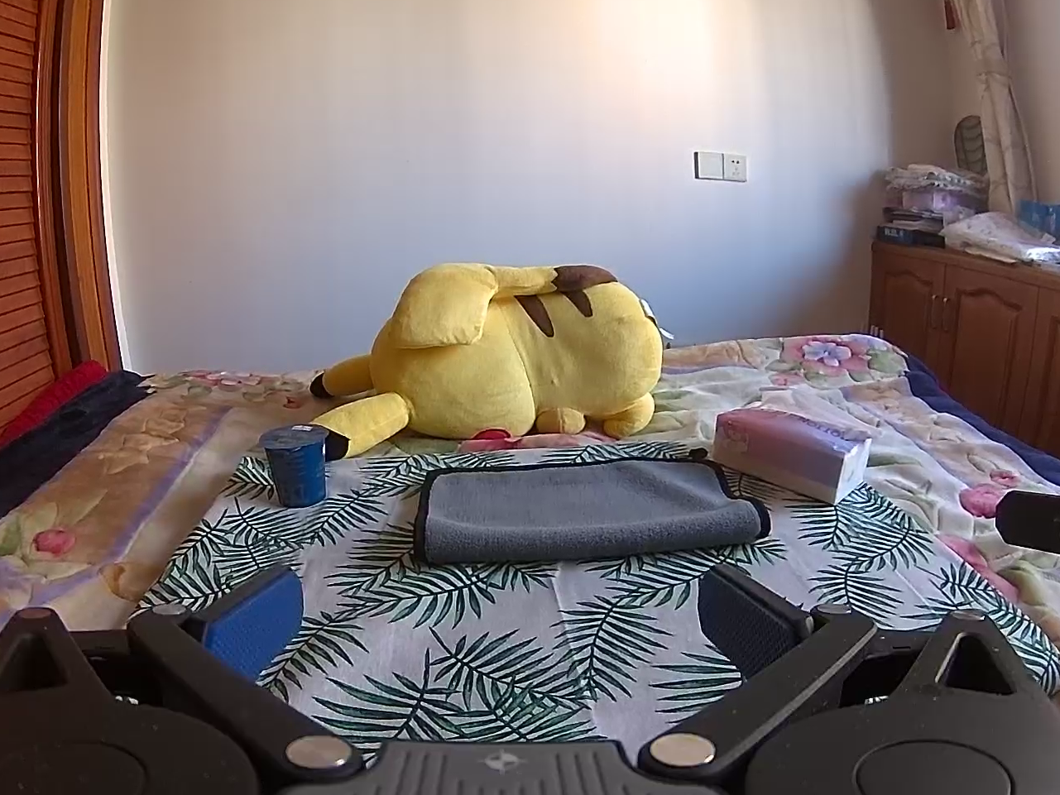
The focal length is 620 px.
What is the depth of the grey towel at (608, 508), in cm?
48.8
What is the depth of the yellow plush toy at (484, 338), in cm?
75.7
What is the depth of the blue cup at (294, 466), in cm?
56.6
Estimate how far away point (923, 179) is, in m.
1.352
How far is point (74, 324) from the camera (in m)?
0.739
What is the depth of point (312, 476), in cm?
53.5
